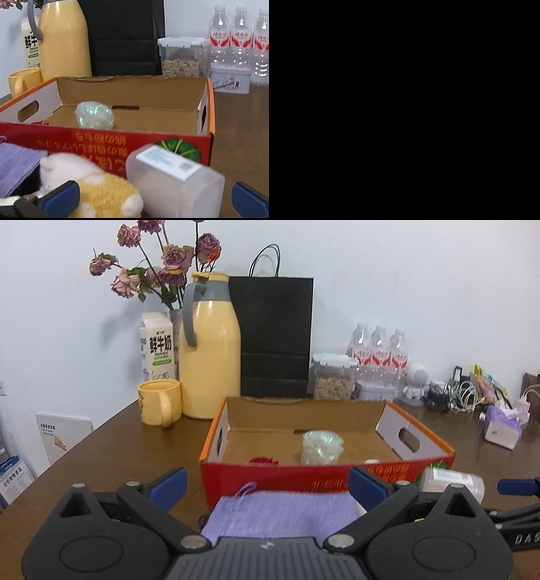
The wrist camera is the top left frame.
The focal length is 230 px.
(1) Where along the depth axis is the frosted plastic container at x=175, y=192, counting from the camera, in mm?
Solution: 171 millimetres
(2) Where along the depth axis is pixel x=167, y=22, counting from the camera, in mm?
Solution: 679 millimetres
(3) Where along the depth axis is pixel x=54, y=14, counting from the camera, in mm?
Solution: 529 millimetres
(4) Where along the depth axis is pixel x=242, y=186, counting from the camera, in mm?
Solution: 115 millimetres
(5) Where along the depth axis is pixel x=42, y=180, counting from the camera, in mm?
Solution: 214 millimetres
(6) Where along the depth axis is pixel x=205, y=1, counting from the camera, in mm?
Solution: 614 millimetres
